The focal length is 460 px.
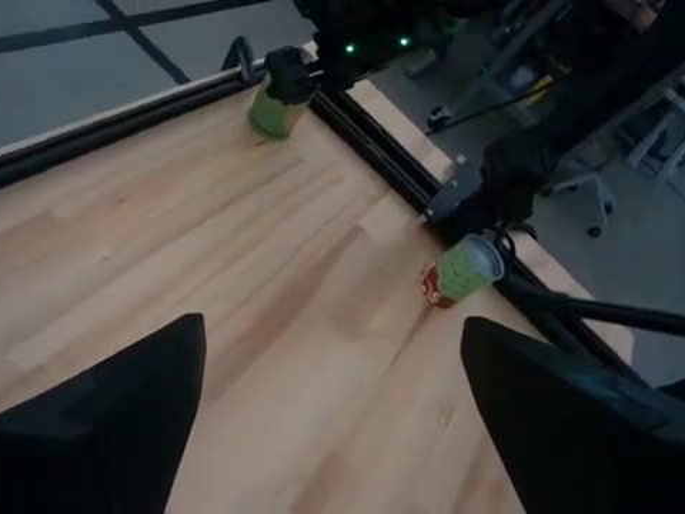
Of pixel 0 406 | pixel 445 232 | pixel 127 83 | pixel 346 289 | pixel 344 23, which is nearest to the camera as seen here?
pixel 0 406

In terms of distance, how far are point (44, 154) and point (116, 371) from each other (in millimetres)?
444

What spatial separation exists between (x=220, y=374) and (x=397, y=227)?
34.6 cm

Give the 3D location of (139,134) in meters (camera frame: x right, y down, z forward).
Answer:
(-0.232, -0.139, 0.509)

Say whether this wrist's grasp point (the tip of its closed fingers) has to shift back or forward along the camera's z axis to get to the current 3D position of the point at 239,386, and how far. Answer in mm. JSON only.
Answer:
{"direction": "forward", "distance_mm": 309}

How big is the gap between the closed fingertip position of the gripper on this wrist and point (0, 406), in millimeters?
334

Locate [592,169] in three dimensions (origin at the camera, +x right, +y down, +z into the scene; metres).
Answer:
(1.643, -0.579, 3.193)

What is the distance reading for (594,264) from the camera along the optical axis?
283.7 centimetres

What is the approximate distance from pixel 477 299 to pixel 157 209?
0.449 m

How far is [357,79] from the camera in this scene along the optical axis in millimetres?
503

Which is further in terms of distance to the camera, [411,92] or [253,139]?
[411,92]

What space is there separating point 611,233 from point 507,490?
3124 millimetres

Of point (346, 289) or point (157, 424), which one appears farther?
point (346, 289)

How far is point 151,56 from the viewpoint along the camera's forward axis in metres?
1.875

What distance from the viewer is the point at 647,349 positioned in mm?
2633

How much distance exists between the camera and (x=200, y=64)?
6.577 ft

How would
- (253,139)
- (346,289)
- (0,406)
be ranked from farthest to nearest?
(253,139) > (346,289) > (0,406)

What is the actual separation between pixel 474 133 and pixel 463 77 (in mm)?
686

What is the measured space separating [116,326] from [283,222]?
0.234m

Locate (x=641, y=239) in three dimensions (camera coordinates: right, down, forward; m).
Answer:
(2.068, -0.123, 3.385)

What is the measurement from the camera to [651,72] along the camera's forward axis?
0.500m

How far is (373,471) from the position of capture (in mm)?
446

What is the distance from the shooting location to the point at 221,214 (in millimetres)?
513

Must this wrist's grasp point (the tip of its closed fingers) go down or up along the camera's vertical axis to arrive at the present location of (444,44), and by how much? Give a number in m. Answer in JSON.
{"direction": "up", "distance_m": 0.223}

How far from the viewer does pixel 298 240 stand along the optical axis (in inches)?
21.75

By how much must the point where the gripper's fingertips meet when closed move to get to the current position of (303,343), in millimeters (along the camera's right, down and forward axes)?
(-42, 70, 371)

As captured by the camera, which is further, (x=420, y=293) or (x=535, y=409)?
(x=420, y=293)
